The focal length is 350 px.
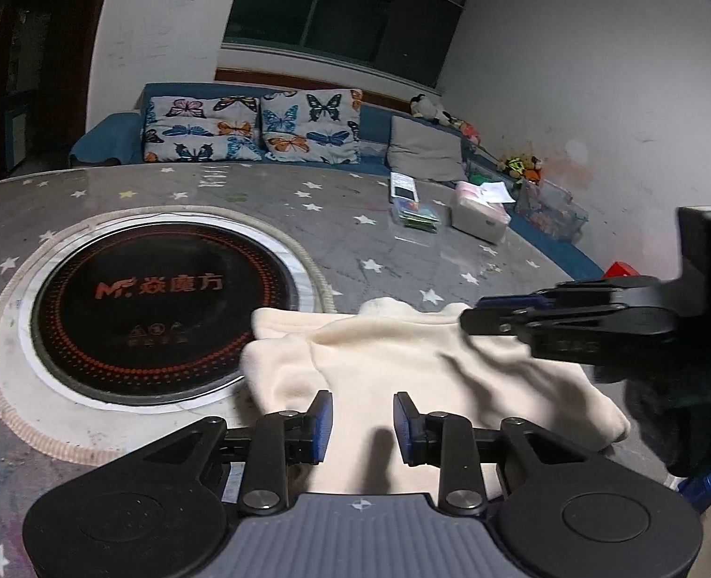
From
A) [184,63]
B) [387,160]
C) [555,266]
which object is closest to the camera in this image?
[555,266]

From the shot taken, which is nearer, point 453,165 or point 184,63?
point 184,63

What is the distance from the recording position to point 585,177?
6.029ft

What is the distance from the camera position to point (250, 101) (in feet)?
5.445

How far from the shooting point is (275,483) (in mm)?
63

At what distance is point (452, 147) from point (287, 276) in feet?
7.871

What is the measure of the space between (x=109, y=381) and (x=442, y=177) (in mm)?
2351

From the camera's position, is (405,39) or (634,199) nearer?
(634,199)

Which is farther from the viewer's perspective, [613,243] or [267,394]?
[613,243]

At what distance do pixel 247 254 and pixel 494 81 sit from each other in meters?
2.947

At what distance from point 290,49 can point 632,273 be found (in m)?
2.783

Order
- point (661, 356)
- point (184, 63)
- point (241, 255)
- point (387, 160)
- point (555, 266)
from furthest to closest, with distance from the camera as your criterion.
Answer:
point (387, 160) → point (184, 63) → point (555, 266) → point (241, 255) → point (661, 356)

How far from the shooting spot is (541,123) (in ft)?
6.781

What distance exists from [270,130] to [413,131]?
0.982 m

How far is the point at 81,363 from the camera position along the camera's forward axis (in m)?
0.175

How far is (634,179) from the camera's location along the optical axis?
5.007ft

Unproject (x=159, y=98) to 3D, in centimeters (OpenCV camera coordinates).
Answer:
(-103.2, -102.4, 142.8)

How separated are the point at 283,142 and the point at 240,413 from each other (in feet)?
6.035

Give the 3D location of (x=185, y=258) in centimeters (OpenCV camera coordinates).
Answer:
(-15.8, -3.1, 29.8)

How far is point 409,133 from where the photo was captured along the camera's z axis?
2.188 metres

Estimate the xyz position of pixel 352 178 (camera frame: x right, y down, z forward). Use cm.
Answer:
(-0.6, -19.9, 60.8)

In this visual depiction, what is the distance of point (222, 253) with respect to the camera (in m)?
0.320

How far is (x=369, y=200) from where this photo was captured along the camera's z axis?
533 millimetres
